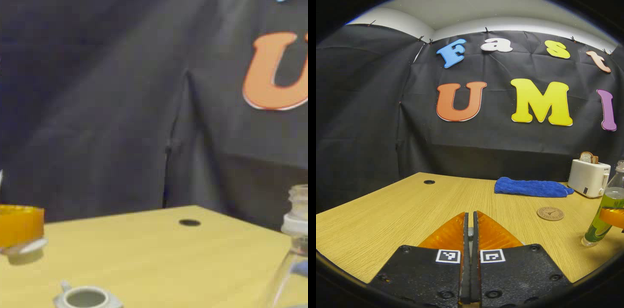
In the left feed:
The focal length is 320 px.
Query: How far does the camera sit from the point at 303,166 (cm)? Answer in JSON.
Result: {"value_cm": 67.4}
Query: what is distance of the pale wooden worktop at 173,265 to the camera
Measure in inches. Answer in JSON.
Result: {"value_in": 20.4}
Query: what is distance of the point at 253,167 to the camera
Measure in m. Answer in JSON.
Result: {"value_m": 0.821}
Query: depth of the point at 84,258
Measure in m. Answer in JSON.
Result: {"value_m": 0.559}
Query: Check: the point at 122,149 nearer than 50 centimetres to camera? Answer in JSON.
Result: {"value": false}
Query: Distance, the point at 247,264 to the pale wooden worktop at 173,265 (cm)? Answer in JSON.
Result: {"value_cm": 13.6}
